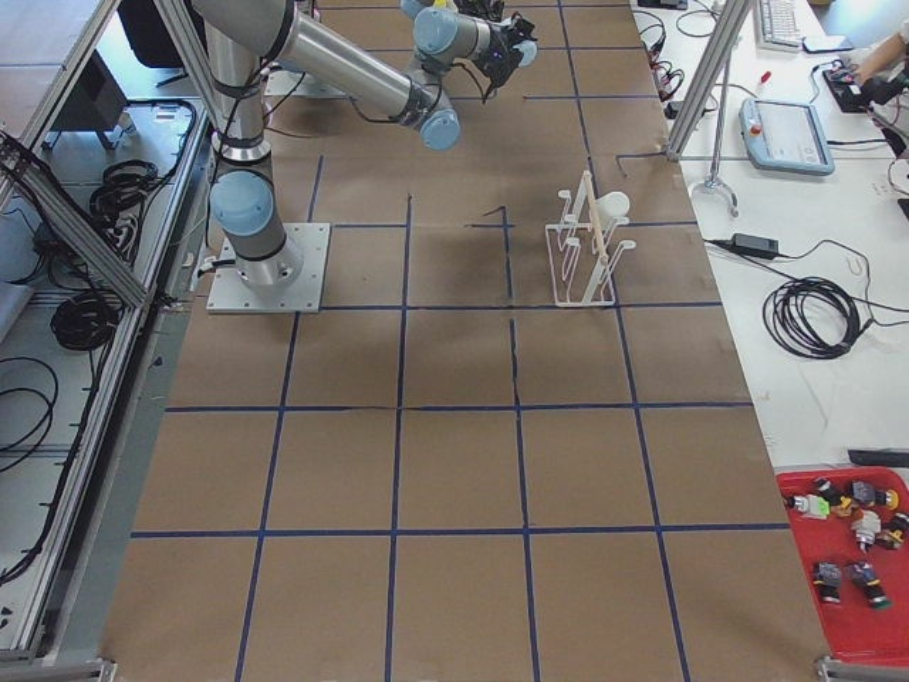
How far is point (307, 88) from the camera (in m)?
1.538
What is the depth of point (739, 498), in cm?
96.7
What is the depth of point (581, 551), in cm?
92.7
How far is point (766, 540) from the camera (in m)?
0.930
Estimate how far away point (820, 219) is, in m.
1.395
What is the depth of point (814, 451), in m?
1.085
